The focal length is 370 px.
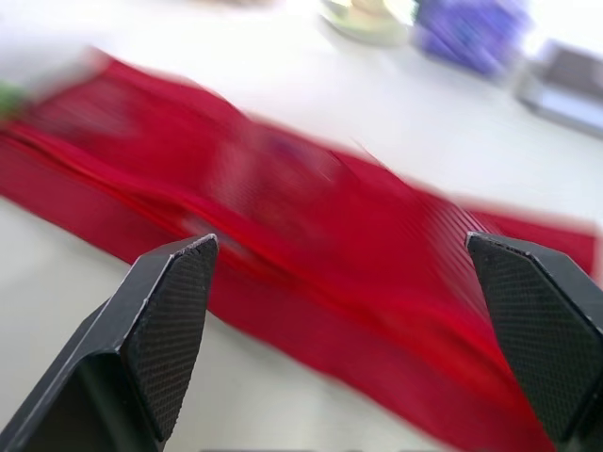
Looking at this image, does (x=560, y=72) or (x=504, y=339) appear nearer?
(x=504, y=339)

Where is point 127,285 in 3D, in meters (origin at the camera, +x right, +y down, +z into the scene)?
(-0.033, 0.011, 0.068)

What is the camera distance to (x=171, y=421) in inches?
2.71

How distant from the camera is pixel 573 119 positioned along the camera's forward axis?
16.44 inches

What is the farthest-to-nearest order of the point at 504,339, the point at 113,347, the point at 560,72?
1. the point at 560,72
2. the point at 504,339
3. the point at 113,347

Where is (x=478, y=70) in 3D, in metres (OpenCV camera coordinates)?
(0.230, -0.205, 0.478)

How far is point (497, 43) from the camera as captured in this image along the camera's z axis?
0.454 meters

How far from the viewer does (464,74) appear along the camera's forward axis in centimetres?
48.9

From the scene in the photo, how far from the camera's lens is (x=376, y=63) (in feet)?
1.569

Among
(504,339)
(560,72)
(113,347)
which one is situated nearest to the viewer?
(113,347)

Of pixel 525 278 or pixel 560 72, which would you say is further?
pixel 560 72

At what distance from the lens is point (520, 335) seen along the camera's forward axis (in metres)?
0.077

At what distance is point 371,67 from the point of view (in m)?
0.467

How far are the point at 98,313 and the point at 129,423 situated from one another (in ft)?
0.063

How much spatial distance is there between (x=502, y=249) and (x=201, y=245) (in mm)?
71

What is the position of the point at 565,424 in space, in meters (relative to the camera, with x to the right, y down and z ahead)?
(0.046, 0.035, 0.064)

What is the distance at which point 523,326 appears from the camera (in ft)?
0.247

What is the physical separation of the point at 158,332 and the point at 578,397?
73 mm

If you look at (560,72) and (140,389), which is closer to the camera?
(140,389)

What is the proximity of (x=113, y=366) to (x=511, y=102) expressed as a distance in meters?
0.520

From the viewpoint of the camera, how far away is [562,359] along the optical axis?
6.4 centimetres

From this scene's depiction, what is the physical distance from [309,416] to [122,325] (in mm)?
138

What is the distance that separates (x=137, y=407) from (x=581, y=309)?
0.249 feet
